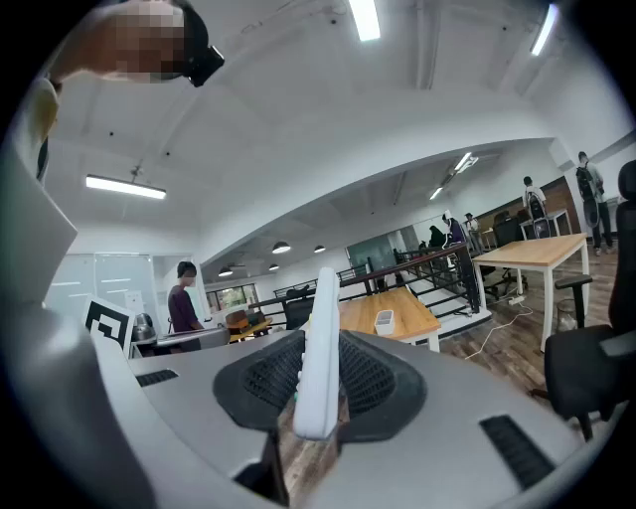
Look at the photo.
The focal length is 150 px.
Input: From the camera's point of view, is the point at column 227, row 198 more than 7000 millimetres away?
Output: No
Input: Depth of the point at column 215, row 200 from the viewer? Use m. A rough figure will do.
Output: I'd estimate 3.20 metres.
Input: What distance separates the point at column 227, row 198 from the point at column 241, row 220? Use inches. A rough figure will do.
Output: Best guess: 32 inches.
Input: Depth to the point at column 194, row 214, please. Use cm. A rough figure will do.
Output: The point at column 194, row 214 sits about 352 centimetres away.
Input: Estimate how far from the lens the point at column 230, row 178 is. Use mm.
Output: Around 2964 millimetres.
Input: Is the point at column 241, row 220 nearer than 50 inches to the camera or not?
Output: No
